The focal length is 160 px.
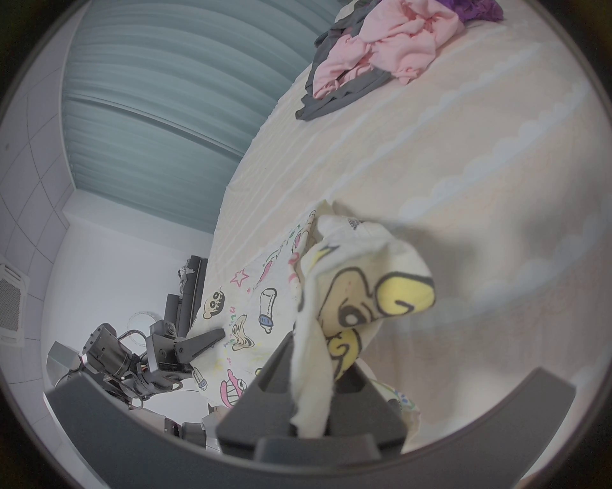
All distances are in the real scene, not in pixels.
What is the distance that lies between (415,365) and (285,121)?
2.224 ft

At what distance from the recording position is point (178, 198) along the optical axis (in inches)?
70.45

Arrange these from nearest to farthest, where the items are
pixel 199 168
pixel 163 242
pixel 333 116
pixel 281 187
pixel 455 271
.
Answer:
pixel 455 271 < pixel 333 116 < pixel 281 187 < pixel 199 168 < pixel 163 242

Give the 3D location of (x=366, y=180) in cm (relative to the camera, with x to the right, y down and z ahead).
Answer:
(6.2, -6.7, 15.6)

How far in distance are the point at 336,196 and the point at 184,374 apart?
297 mm

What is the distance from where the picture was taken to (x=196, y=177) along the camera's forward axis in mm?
1589

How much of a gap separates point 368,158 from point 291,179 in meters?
0.17

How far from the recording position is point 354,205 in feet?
0.53

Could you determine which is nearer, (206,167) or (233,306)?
(233,306)

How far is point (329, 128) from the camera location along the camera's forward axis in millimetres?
243

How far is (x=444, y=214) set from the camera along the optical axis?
0.09 meters

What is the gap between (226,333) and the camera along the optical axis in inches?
7.14

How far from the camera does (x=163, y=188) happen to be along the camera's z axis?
1.60 metres

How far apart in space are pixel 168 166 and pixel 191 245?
129.6 cm

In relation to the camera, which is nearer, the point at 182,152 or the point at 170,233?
the point at 182,152

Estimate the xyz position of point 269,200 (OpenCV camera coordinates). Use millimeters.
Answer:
(-80, -101, 360)

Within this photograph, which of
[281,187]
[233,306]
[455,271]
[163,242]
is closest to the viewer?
[455,271]

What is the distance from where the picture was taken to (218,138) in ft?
4.18

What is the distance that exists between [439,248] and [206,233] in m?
2.99

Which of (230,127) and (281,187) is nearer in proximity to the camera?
(281,187)

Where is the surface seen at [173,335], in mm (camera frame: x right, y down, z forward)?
(-202, 138, 191)

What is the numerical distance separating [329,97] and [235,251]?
461 millimetres

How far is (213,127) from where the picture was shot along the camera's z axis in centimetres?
116.9
